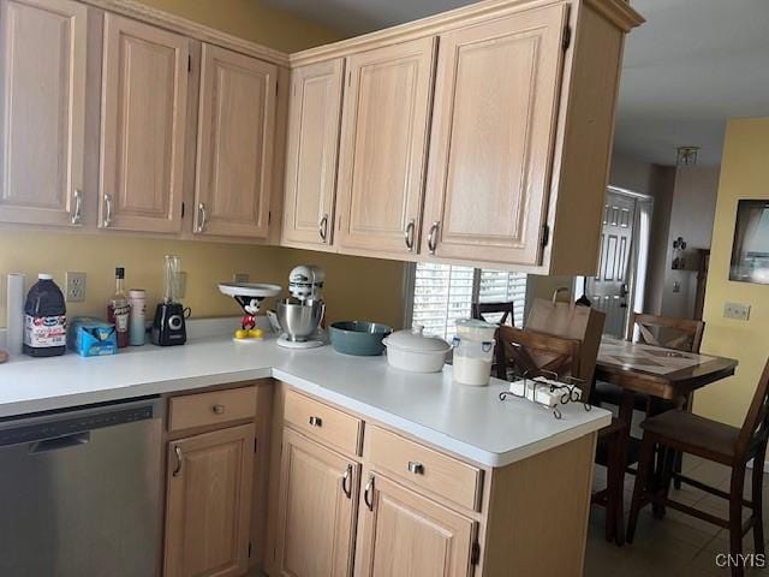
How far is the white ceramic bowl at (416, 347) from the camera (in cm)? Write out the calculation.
Endpoints: (385, 349), (450, 349)
Real span ≈ 25.1 cm
Apparent span = 450 − 385 = 65 px
Focal length ≈ 580 px
Depth = focal length × real span ÷ apparent span = 580 × 25.1 ÷ 65 = 224.0 cm
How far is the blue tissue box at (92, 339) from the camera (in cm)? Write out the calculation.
Endpoints: (67, 337), (116, 337)
Real span ≈ 18.2 cm
Apparent span = 116 − 67 = 49 px
Depth = focal length × real span ÷ apparent span = 580 × 18.2 ÷ 49 = 215.4 cm
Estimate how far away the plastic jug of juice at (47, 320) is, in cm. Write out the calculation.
Endpoints: (45, 273), (44, 356)
Real span ≈ 29.7 cm
Apparent span = √((45 − 44)² + (356 − 273)²) = 83 px
Depth = focal length × real span ÷ apparent span = 580 × 29.7 ÷ 83 = 207.5 cm
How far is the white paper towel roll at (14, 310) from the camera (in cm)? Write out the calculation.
Endpoints: (15, 273), (14, 355)
Real span ≈ 29.5 cm
Apparent span = √((15 − 14)² + (355 − 273)²) = 82 px
Depth = focal length × real span ÷ apparent span = 580 × 29.5 ÷ 82 = 208.7 cm
